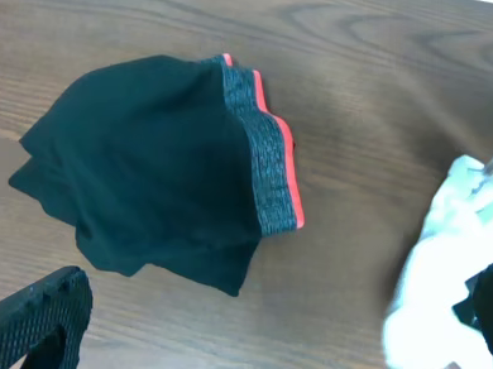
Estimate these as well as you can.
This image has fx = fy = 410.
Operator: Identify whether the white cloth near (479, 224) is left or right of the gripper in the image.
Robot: I'd say right.
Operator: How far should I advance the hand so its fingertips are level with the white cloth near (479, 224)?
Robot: Looks like 28.5 centimeters.
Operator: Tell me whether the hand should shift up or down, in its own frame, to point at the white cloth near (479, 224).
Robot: It's down in the gripper's frame.
